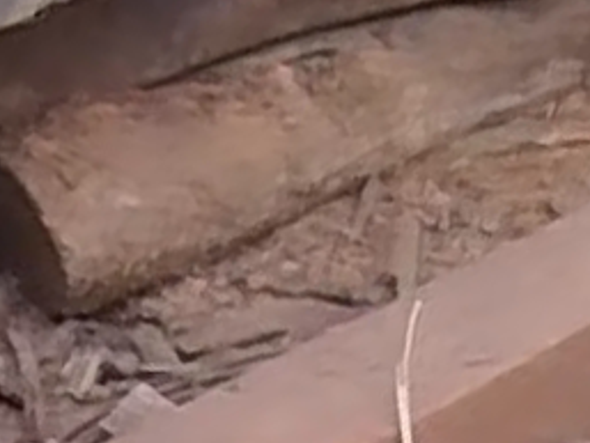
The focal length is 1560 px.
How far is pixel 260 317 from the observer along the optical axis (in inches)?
62.15

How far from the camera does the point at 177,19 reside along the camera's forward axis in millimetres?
1634

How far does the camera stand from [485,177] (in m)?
1.792

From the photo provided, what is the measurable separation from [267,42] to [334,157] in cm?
14.4

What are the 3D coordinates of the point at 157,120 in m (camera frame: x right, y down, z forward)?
(-0.140, -0.103, 1.594)

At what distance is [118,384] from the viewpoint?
4.859 feet

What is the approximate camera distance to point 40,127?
61.10 inches

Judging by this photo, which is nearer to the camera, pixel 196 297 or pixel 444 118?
pixel 196 297

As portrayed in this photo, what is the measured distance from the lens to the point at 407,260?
1.652 meters

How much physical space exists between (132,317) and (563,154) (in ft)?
1.935

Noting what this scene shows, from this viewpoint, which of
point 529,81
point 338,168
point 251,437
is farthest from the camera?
point 529,81

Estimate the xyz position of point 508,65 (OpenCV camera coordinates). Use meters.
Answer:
(0.256, -0.187, 1.875)

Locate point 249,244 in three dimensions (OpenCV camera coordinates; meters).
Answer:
(-0.049, 0.025, 1.670)

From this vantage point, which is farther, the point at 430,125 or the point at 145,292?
the point at 430,125

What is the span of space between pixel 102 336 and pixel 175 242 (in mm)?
123

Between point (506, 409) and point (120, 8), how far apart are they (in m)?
0.631

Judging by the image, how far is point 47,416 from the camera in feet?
4.693

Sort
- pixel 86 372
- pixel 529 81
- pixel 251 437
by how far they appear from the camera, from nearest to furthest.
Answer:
pixel 251 437 < pixel 86 372 < pixel 529 81

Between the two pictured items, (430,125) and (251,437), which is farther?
(430,125)

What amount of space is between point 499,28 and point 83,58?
538mm

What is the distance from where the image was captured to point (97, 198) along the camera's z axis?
4.944ft

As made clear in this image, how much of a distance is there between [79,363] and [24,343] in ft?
0.184

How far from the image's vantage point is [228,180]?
159.9 centimetres
